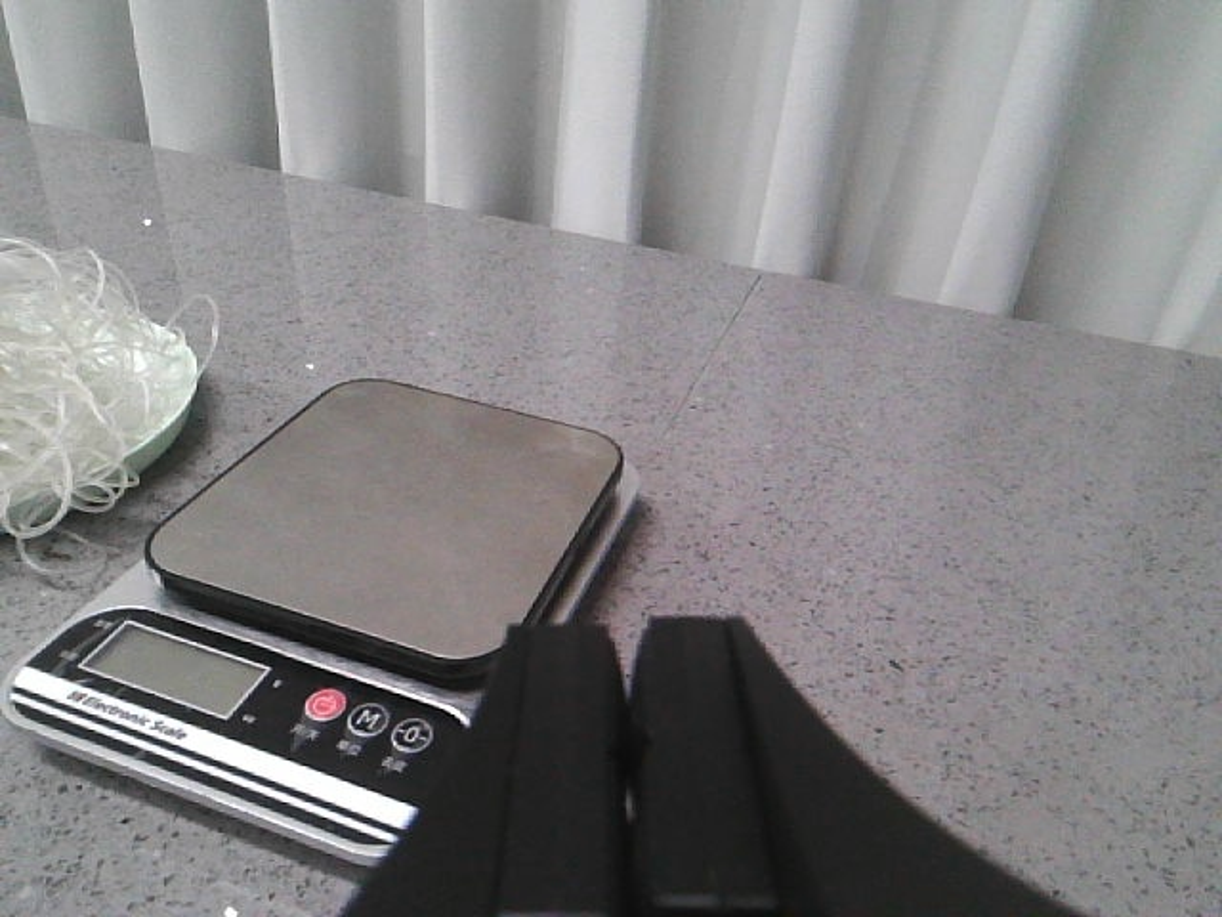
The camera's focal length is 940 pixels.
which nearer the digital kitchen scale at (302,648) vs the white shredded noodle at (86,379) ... the digital kitchen scale
